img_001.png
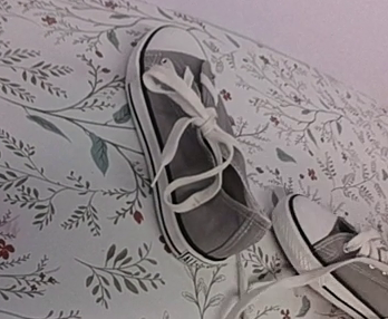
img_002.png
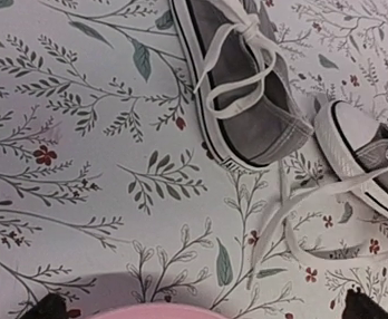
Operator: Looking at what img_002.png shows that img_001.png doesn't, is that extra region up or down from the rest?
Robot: Down.
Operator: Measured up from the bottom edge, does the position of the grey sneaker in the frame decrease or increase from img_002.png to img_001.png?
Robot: Decrease.
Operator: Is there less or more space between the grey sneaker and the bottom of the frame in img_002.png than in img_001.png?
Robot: More.
